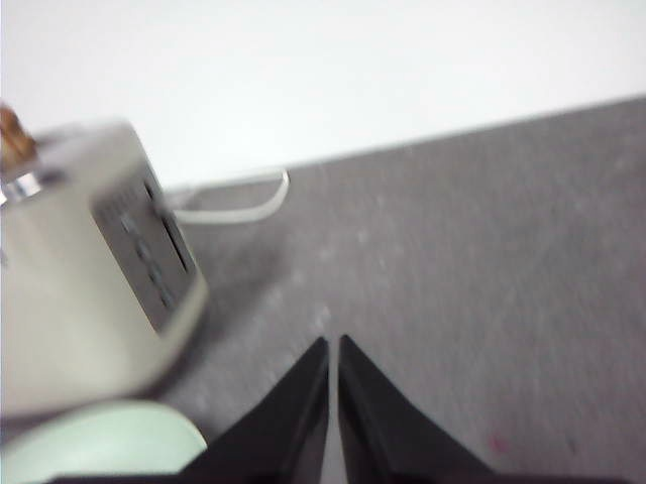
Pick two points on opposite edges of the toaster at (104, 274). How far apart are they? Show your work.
Actual size ≈ 19.7 cm
Edge pixels: (104, 126), (104, 397)
Apparent size = 397 − 126 = 271 px
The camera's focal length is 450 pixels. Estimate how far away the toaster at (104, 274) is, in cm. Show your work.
Depth = focal length × actual size ÷ apparent size = 450 × 19.7 ÷ 271 = 32.7 cm
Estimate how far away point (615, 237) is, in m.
0.382
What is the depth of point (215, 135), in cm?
74.5
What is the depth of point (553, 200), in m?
0.460
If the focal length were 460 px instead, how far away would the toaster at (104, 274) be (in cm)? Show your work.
Depth = focal length × actual size ÷ apparent size = 460 × 19.7 ÷ 271 = 33.4 cm
